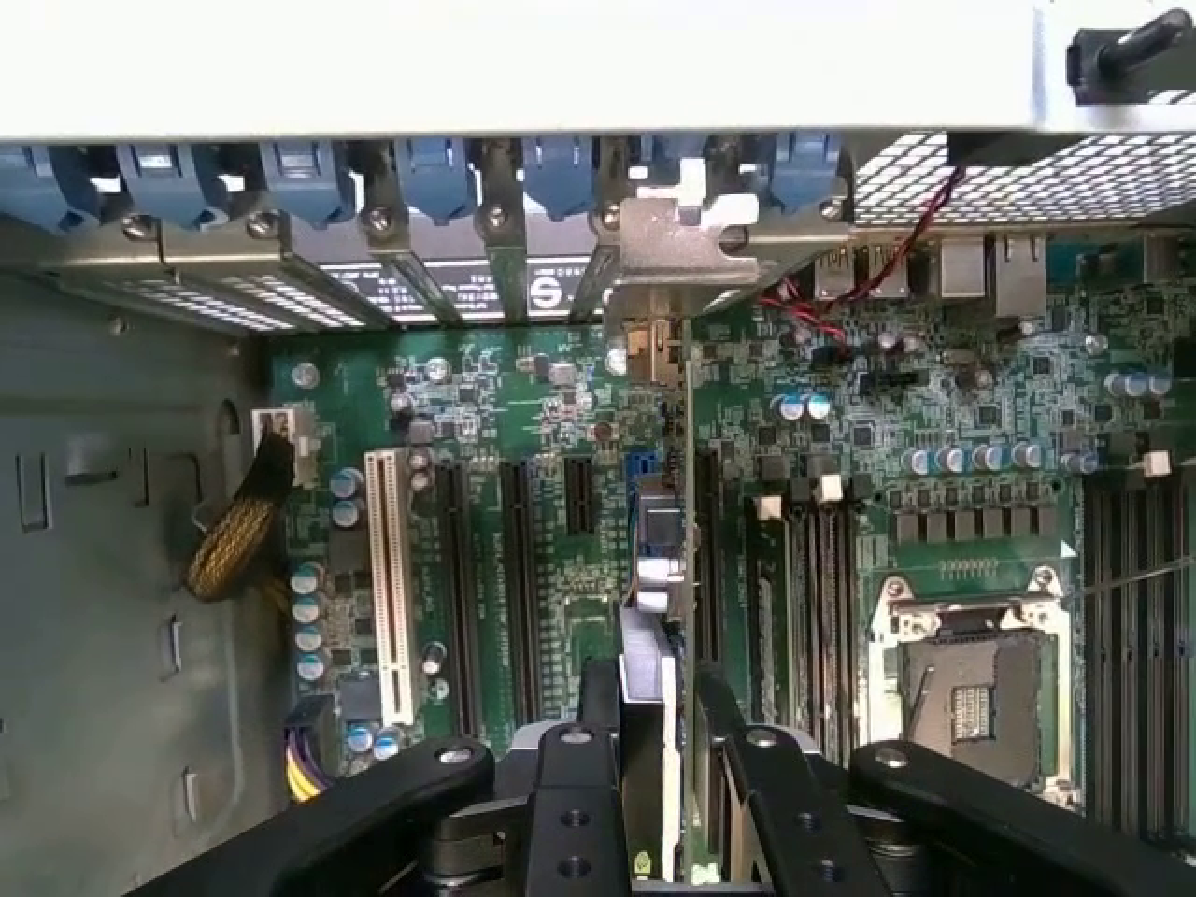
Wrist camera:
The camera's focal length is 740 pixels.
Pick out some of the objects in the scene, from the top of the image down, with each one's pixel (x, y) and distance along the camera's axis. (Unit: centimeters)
blue plastic clip: [662, 156]; 12.9 cm
blue plastic clip: [802, 167]; 12.0 cm
blue plastic clip: [557, 172]; 11.9 cm
blue plastic clip: [436, 180]; 11.7 cm
blue plastic clip: [311, 182]; 11.5 cm
blue plastic clip: [182, 185]; 11.3 cm
blue plastic clip: [51, 189]; 11.1 cm
red wire: [789, 298]; 23.3 cm
green computer motherboard: [942, 529]; 24.8 cm
yellow wire bundle: [225, 552]; 16.7 cm
yellow wire bundle: [301, 787]; 20.6 cm

